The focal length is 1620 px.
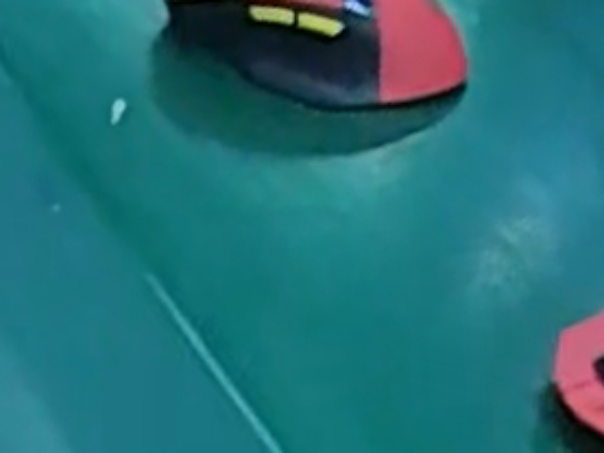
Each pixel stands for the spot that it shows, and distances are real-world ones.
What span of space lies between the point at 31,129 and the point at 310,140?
3.97 inches

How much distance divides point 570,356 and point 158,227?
0.141 meters

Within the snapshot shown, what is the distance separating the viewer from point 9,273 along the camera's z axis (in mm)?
510

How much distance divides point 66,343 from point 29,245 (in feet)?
0.155

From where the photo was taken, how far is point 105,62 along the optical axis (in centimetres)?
60.7

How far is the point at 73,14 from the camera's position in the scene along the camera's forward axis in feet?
2.108

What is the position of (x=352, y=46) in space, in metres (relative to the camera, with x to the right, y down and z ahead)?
(0.019, -0.067, 0.605)

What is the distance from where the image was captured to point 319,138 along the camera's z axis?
58.9 centimetres

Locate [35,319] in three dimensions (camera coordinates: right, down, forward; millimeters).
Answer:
(-82, 29, 496)

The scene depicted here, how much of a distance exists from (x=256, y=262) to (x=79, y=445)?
0.317 feet

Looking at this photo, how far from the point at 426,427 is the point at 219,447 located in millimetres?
62

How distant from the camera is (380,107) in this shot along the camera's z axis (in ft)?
1.970

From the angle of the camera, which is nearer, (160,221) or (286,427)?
(286,427)

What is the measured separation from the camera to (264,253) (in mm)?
524

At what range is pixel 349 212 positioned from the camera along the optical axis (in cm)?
54.7

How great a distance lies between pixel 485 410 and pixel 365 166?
13.2 centimetres

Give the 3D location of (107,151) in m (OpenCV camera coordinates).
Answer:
(-0.067, -0.026, 0.555)

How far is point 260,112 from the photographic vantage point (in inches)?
23.40

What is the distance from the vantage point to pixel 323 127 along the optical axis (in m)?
0.593
